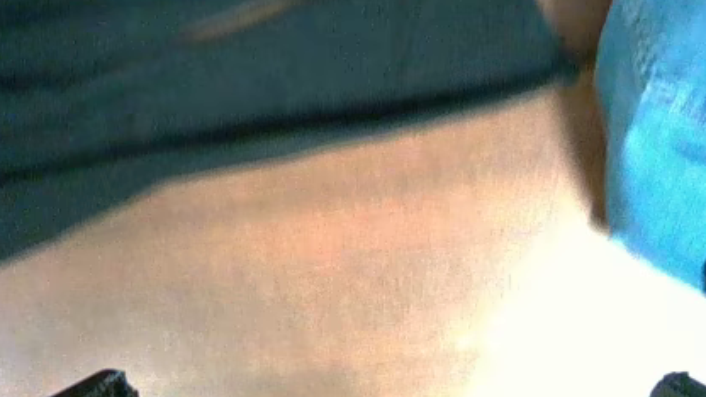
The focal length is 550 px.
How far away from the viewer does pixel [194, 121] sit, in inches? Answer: Approx. 16.4 in.
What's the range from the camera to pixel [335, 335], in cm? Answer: Approx. 42.5 cm.
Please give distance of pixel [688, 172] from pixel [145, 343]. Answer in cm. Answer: Approx. 41.1 cm.
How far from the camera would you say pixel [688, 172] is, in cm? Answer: Approx. 33.6 cm.
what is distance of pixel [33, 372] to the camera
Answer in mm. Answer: Approx. 453 mm.
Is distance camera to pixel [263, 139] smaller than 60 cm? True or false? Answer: True.
